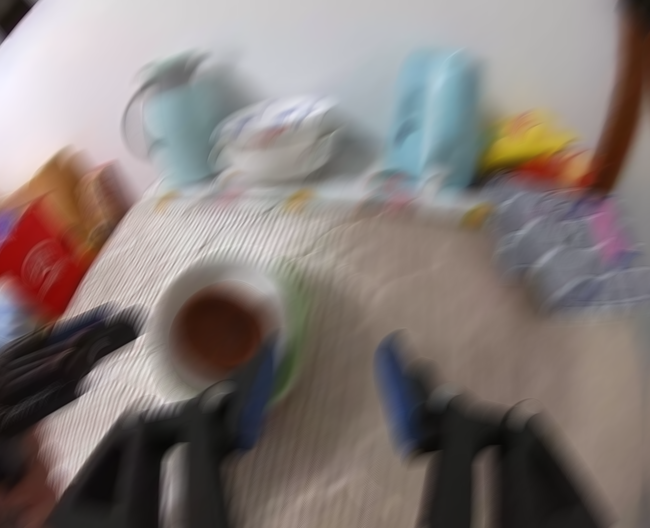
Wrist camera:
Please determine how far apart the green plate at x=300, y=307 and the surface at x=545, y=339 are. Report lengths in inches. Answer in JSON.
{"result_in": 10.5}
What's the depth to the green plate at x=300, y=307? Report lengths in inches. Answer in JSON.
{"result_in": 8.9}
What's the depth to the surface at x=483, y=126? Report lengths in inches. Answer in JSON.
{"result_in": 15.1}
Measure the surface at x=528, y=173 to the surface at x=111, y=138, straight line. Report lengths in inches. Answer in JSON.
{"result_in": 36.7}
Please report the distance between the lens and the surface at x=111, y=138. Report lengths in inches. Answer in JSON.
{"result_in": 20.2}
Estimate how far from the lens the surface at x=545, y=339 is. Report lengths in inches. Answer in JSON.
{"result_in": 8.8}
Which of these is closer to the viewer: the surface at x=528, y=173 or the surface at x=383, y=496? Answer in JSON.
{"result": "surface at x=383, y=496"}
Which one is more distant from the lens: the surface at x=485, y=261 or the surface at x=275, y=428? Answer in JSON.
{"result": "surface at x=485, y=261"}
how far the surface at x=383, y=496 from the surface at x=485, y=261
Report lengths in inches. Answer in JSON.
{"result_in": 10.9}
